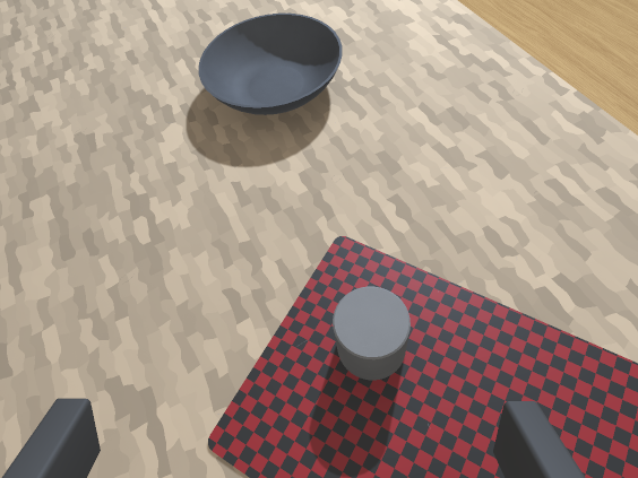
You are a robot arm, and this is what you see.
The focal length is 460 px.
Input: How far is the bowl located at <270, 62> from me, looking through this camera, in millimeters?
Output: 559mm
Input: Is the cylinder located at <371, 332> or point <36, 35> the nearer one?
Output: the cylinder located at <371, 332>
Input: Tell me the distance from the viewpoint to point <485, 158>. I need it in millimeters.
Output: 455mm
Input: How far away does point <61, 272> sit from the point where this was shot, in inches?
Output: 17in
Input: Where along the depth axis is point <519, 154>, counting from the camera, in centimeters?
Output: 45cm
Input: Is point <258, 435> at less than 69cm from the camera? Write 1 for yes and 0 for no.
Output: 1
